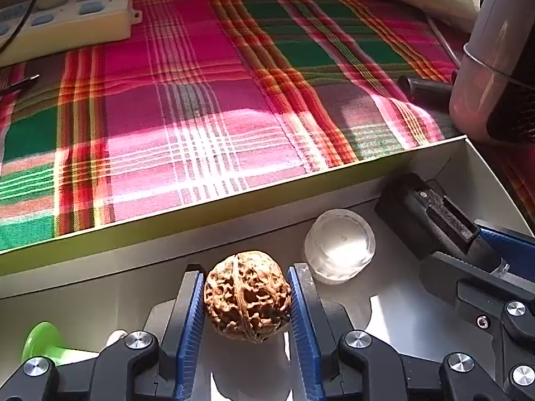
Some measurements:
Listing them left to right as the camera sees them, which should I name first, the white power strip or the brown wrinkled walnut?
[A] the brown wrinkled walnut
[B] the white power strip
[B]
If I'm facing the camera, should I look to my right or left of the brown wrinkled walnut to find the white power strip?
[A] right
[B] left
[A]
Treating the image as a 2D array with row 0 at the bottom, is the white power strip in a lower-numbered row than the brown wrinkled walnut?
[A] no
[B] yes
[A]
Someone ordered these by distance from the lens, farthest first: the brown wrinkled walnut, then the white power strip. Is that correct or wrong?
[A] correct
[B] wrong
[B]
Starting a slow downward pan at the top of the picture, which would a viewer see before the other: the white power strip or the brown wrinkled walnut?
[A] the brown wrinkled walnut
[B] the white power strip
[B]
